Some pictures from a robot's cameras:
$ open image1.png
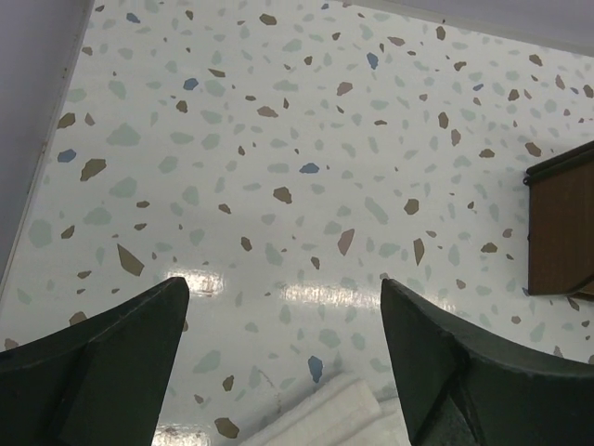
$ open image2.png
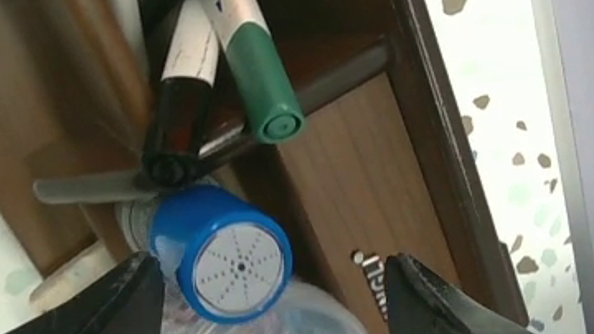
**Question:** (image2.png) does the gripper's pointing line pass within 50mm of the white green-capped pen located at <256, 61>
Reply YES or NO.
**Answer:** YES

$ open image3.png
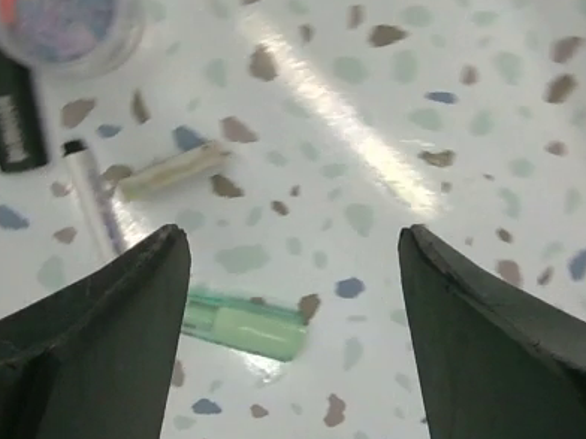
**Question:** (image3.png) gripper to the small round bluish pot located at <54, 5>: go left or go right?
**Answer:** left

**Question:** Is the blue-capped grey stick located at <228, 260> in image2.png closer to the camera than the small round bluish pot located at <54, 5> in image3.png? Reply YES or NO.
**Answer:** YES

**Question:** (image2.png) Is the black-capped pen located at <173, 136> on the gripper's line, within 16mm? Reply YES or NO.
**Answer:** NO

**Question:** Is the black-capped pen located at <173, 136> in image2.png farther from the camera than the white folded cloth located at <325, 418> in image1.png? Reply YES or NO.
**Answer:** NO

